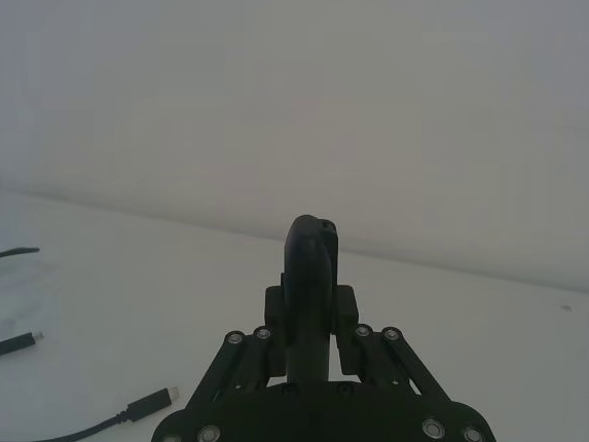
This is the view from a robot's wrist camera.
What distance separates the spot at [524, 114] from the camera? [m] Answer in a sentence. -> In this image, the depth of the spot at [524, 114] is roughly 0.398 m.
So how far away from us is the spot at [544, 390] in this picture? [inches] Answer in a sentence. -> From the viewpoint of this photo, the spot at [544, 390] is 12.0 in away.
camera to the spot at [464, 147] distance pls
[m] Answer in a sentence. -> In camera coordinates, the spot at [464, 147] has a depth of 0.431 m.
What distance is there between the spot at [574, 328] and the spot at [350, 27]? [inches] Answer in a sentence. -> The straight-line distance between the spot at [574, 328] and the spot at [350, 27] is 14.4 in.
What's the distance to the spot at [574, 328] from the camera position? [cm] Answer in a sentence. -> In this image, the depth of the spot at [574, 328] is roughly 37.1 cm.
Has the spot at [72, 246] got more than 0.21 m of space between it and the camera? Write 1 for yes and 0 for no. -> 1
